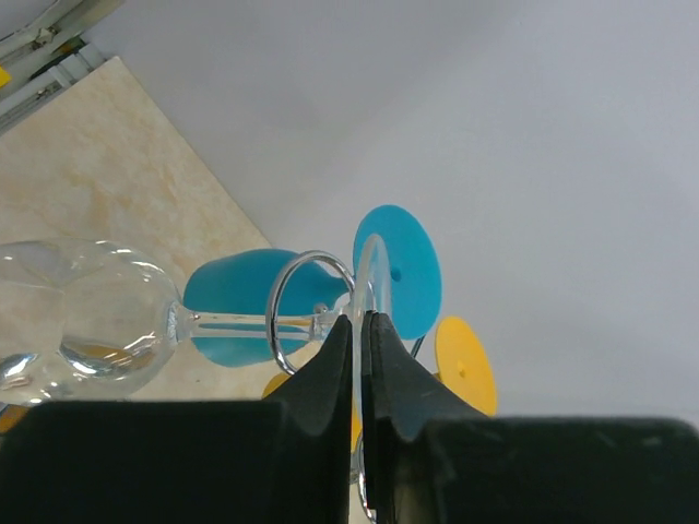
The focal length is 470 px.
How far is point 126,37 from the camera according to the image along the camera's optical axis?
515 mm

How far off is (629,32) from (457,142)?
7.21 inches

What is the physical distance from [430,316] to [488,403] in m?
0.096

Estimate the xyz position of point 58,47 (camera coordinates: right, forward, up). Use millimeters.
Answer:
(-307, 503, 227)

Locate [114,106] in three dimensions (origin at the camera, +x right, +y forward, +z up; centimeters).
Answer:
(-25.5, 51.7, 16.9)

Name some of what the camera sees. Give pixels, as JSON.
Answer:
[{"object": "clear wine glass", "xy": [59, 321]}, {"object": "rack ring", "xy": [301, 311]}]

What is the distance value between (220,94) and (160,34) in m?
0.083

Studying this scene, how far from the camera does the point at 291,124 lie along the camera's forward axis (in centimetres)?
54.7

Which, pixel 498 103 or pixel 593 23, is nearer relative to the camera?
pixel 593 23

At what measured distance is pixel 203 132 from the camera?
582mm

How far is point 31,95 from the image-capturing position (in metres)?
0.461

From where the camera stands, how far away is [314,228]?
656 millimetres

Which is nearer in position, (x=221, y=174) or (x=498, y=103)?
(x=498, y=103)

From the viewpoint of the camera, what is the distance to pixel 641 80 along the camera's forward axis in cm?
42.0

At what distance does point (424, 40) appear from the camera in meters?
0.445

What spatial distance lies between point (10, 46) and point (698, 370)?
0.952 metres

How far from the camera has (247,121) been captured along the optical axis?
0.557 metres

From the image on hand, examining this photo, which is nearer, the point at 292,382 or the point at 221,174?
the point at 292,382
